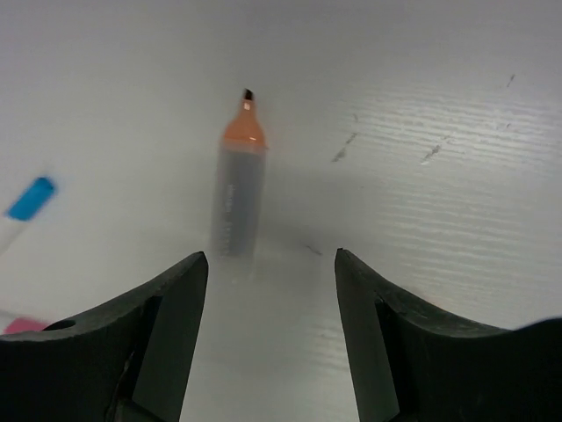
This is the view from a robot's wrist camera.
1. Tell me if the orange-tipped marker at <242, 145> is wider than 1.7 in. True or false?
false
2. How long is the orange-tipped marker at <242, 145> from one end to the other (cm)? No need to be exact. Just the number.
9
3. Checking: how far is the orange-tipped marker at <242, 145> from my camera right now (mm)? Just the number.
177
